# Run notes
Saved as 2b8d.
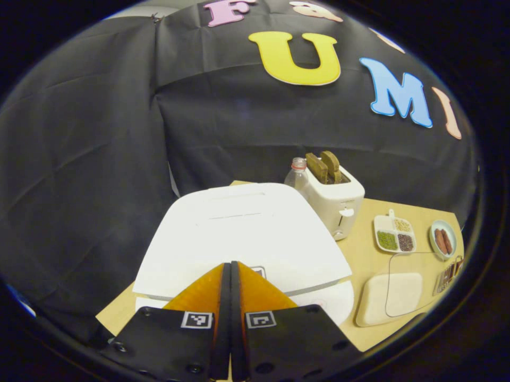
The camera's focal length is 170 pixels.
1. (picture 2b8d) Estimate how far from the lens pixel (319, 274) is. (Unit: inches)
5.6 inches.
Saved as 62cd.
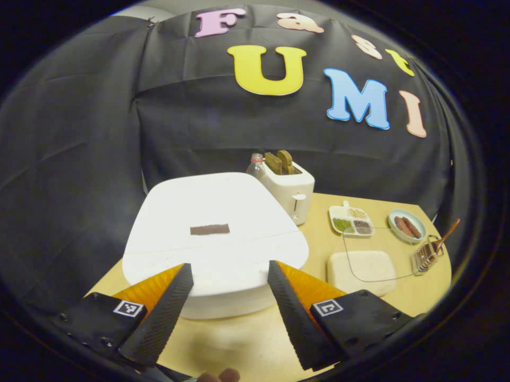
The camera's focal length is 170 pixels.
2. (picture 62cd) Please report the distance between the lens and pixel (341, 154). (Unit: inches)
28.8 inches.
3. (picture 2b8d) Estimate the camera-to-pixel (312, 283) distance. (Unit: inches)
5.3 inches.
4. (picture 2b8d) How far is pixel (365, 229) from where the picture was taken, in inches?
17.2 inches.
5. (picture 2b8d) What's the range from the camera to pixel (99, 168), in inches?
17.8 inches.
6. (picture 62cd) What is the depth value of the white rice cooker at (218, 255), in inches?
7.1 inches.
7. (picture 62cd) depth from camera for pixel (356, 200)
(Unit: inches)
27.1 inches.
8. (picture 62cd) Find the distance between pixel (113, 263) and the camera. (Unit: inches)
22.3 inches.
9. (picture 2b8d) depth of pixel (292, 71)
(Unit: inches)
19.0 inches.
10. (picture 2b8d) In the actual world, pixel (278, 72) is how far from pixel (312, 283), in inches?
28.3 inches.
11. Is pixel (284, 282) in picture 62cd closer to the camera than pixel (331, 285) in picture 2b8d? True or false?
True.
